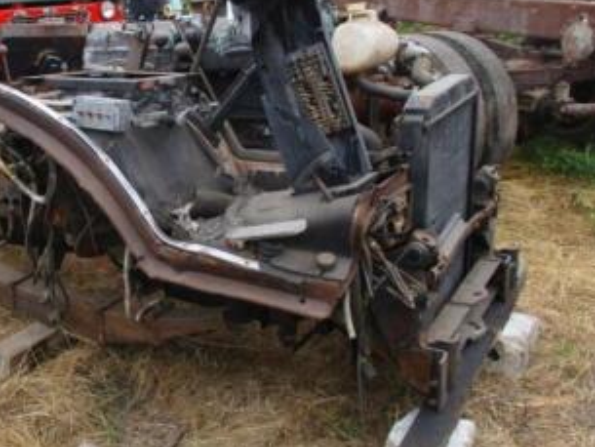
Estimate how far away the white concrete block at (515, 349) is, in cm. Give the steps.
Opposite edges: (527, 313), (502, 375)
True span ≈ 23.2 cm
Span in the image = √((527 − 502)² + (375 − 313)²) = 67 px
Focal length ≈ 840 px
Depth = focal length × true span ÷ span in the image = 840 × 23.2 ÷ 67 = 290.9 cm
